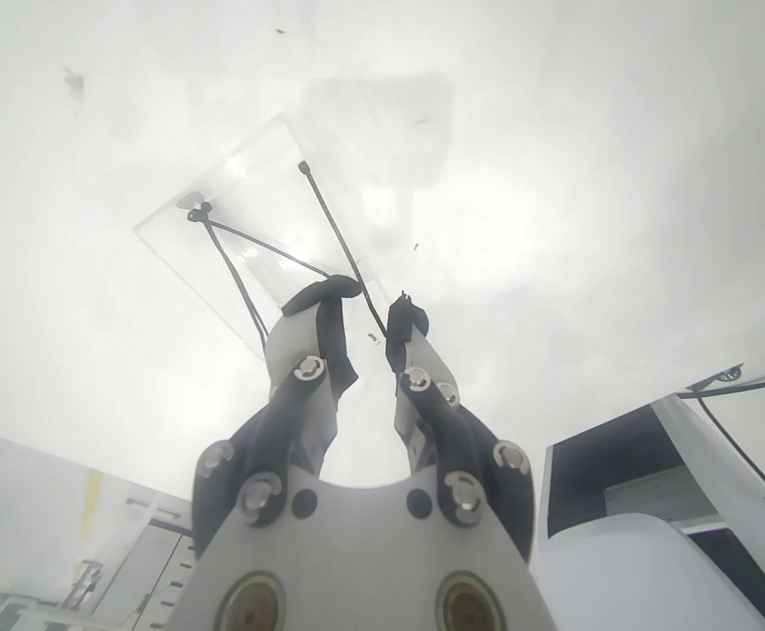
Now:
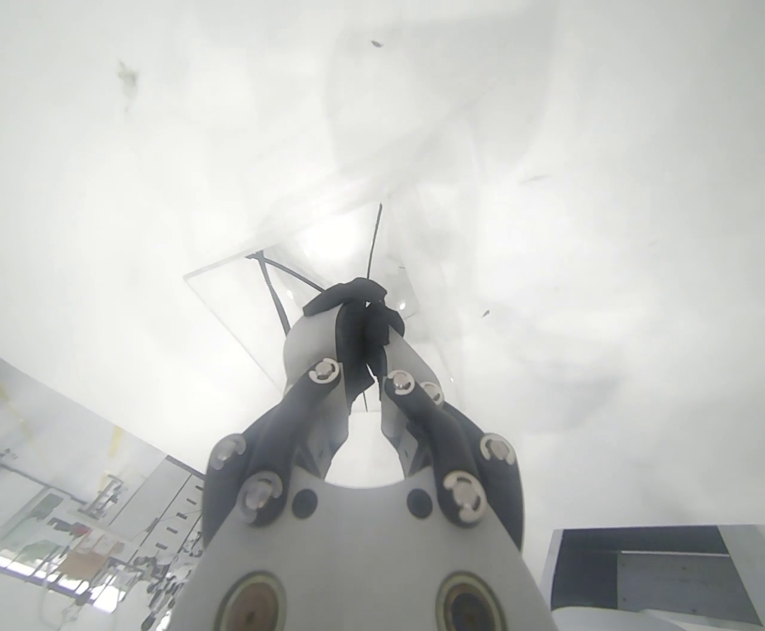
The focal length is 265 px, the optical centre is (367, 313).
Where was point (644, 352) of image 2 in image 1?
[538, 252]
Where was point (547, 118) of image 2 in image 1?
[415, 72]
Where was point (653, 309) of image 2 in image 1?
[532, 213]
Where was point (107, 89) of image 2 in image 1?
[55, 95]
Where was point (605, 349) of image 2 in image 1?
[511, 257]
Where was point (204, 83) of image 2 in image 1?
[145, 79]
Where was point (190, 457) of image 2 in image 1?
[177, 483]
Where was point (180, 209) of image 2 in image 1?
[136, 200]
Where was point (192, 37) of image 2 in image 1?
[129, 41]
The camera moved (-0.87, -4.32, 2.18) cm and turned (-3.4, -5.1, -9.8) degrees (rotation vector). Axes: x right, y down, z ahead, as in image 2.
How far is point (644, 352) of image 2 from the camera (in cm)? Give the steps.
In image 1: (538, 252)
Lens distortion: small
With the camera's turn undone = (538, 252) rotated by (3.4, 5.1, 9.8) degrees = (586, 265)
Disparity in y = 265 - 352 = -87 px
Pixels from centre = 265 - 313 = -48 px
Depth = (focal length * move down - pixels from centre * move ahead) / disparity = (265 * (-4.32) - (-48) * 2.18) / (-87) = (-1144.8 - (-104.64)) / (-87) = -1040.16 / (-87) = 12.0 cm
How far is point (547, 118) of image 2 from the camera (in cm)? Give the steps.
In image 1: (415, 72)
Lens distortion: small
With the camera's turn undone = (415, 72) rotated by (3.4, 5.1, 9.8) degrees = (489, 49)
Disparity in y = 49 - 118 = -69 px
Pixels from centre = 49 - 313 = -264 px
Depth = (focal length * move down - pixels from centre * move ahead) / disparity = (265 * (-4.32) - (-264) * 2.18) / (-69) = (-1144.8 - (-575.52)) / (-69) = -569.28 / (-69) = 8.3 cm
